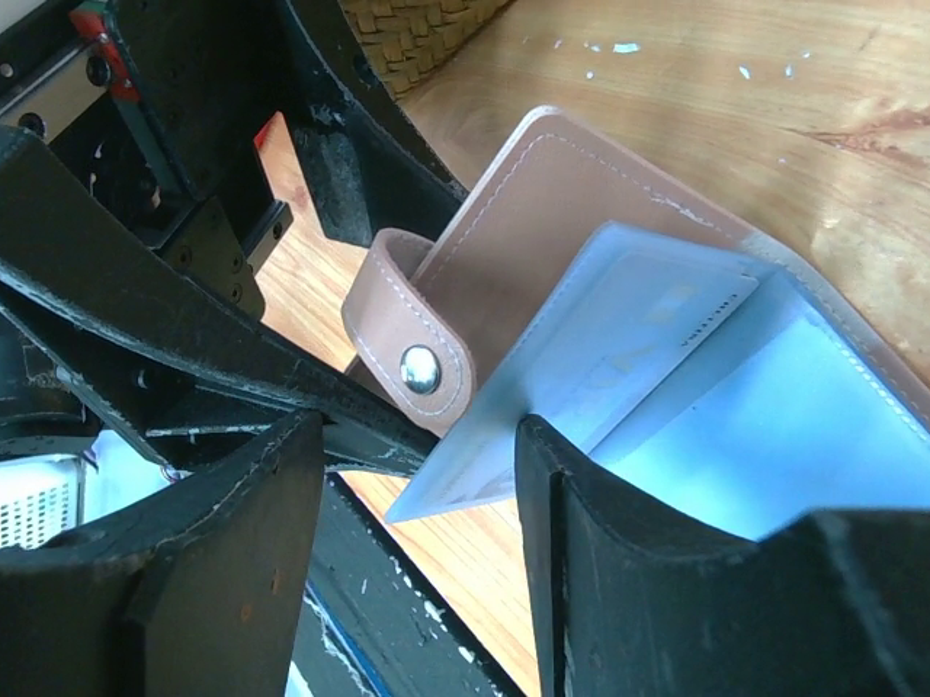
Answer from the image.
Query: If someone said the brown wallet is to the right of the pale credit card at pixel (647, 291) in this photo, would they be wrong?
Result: Yes.
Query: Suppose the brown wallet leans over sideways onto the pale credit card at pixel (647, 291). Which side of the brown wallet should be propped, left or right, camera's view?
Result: Right.
